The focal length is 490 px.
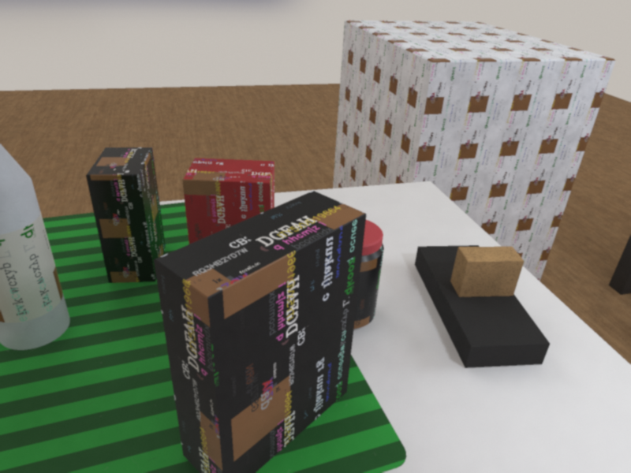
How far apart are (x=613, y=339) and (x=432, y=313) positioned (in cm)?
164.0

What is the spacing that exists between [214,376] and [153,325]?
11.36 inches

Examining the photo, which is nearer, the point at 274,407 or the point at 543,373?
the point at 274,407

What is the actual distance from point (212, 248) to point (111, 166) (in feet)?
1.07

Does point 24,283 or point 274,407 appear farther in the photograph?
point 24,283

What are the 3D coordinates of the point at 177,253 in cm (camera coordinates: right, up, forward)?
(-9.8, -1.2, 34.8)

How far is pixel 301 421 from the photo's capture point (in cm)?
47.0

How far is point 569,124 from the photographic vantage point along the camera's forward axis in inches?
57.44

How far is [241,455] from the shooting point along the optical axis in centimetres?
41.0

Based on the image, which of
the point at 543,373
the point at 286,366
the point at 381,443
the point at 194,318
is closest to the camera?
the point at 194,318

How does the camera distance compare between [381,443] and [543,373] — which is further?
[543,373]

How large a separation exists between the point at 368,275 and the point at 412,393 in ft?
0.45

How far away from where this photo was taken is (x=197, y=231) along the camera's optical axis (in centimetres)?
58.0

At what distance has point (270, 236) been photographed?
1.224 ft

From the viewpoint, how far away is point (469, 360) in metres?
0.56

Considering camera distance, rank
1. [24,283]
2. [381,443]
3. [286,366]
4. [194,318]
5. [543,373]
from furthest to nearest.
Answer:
[543,373]
[24,283]
[381,443]
[286,366]
[194,318]

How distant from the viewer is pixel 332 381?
1.599ft

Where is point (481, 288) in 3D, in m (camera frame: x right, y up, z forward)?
(0.209, -0.066, 0.619)

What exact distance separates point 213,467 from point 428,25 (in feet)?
5.83

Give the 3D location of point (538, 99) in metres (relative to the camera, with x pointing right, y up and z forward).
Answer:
(0.629, 0.386, 1.385)

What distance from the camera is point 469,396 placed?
52.9cm

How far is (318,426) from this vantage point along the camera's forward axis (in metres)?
0.49

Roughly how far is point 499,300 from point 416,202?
1.113 feet
